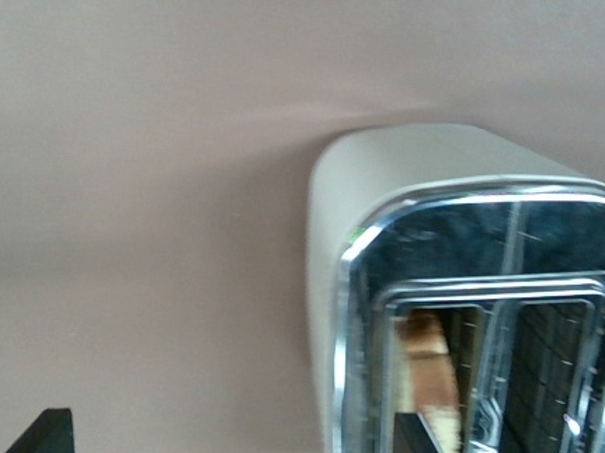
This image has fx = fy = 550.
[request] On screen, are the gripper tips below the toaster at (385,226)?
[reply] yes
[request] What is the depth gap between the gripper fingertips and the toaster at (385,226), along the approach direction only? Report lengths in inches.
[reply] roughly 3.2 in
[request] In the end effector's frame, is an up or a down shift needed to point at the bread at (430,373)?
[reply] down
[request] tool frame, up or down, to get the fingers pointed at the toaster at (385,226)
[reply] up
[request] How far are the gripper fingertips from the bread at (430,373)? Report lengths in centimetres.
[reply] roughly 13.1 cm
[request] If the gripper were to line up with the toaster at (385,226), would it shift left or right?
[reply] right
